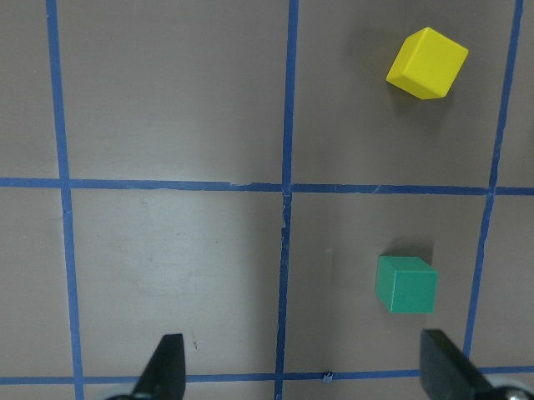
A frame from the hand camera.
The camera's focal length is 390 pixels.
The arm's lateral step to align the jaws with the green cube is 136 millimeters right.
The axial distance from the jaws to the green cube is 251 millimeters.
